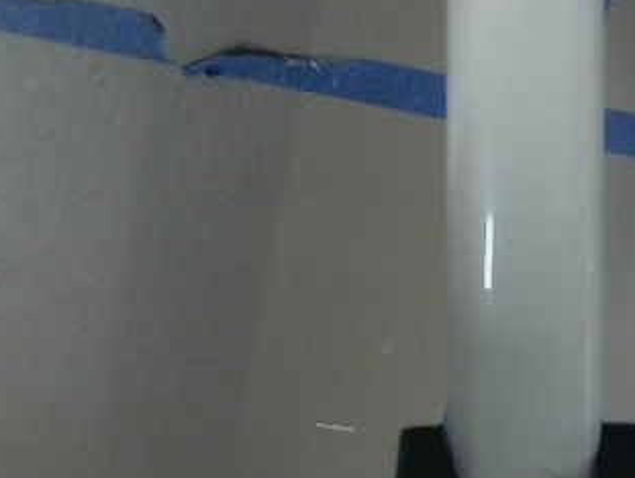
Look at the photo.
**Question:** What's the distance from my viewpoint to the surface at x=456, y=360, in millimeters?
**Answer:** ~140 millimeters.

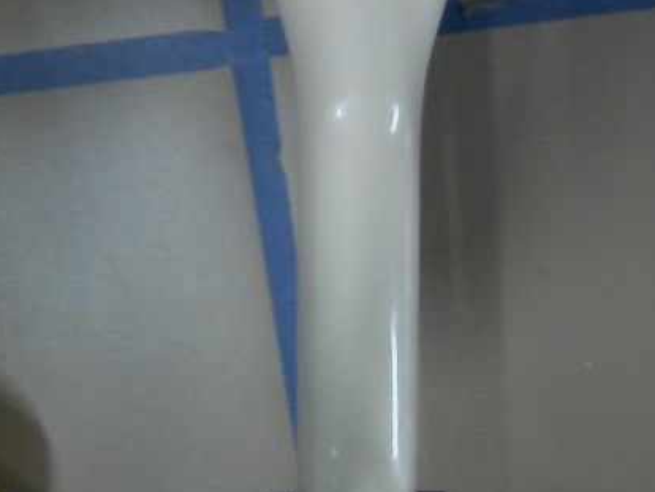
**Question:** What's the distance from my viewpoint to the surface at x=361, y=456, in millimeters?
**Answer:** ~135 millimeters.

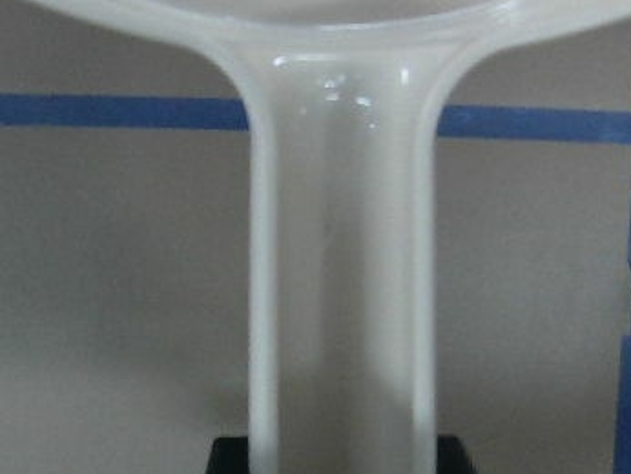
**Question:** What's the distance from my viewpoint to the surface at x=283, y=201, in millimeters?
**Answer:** ~154 millimeters.

